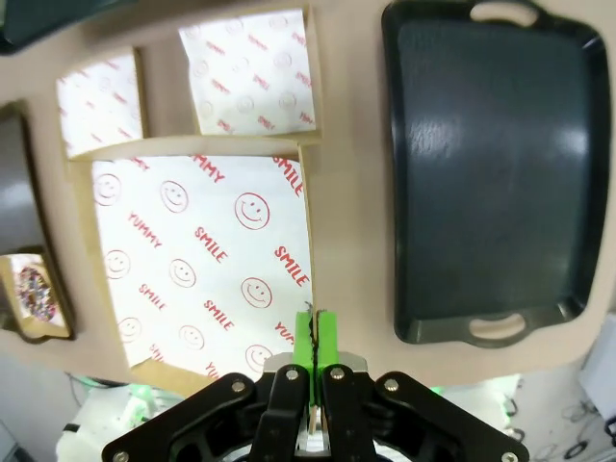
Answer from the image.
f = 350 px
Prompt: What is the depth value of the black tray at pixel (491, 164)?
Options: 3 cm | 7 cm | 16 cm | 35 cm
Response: 35 cm

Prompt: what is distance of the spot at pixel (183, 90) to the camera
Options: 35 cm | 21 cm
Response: 35 cm

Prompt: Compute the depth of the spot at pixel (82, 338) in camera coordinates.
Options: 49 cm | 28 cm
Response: 49 cm

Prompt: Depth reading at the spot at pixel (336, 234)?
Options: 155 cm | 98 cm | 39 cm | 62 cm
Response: 39 cm

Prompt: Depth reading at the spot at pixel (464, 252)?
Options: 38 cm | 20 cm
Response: 38 cm

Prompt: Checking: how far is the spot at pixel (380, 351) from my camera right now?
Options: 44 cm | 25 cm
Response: 44 cm

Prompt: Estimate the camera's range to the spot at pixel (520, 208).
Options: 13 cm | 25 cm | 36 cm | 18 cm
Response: 36 cm

